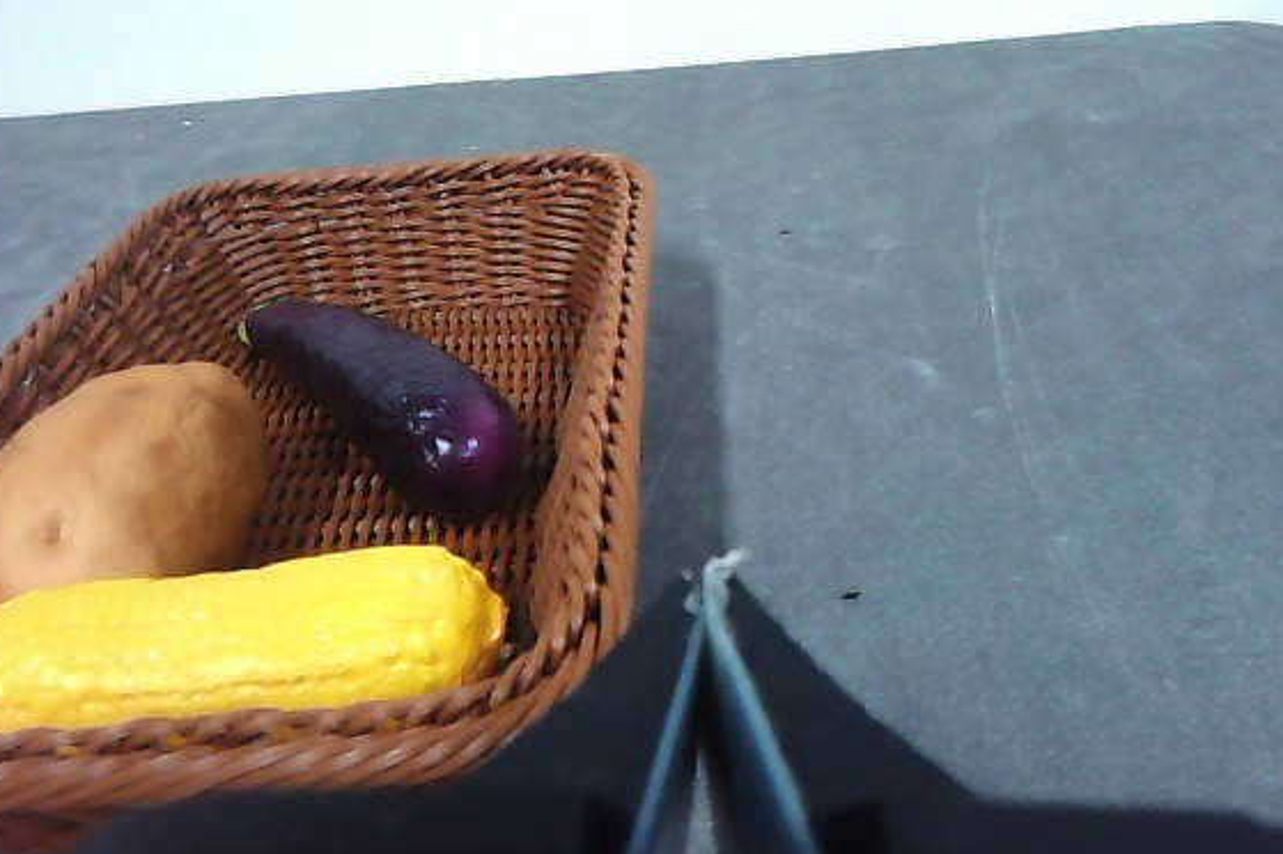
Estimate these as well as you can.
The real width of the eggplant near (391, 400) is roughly 38 mm.
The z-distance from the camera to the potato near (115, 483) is 250 mm.
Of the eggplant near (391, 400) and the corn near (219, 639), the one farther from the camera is the eggplant.
